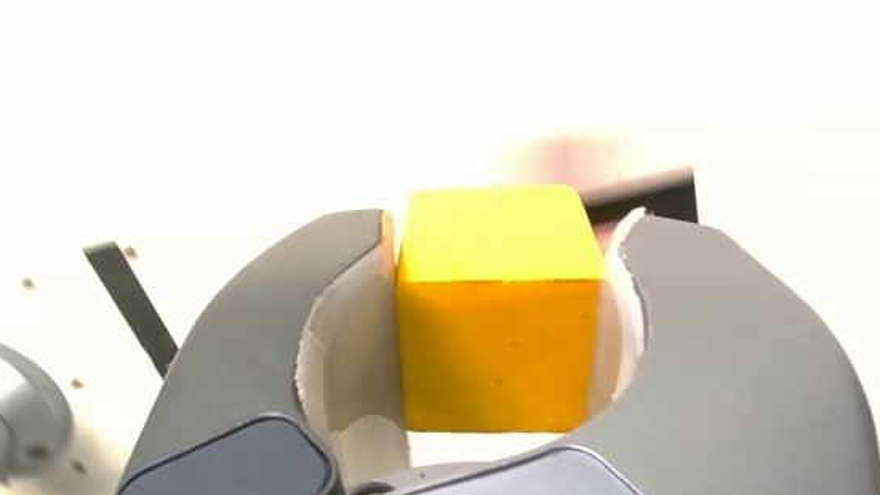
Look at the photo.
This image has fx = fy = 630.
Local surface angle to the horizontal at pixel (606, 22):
0 deg
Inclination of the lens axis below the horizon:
64 deg
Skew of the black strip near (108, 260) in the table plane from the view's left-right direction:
72 deg
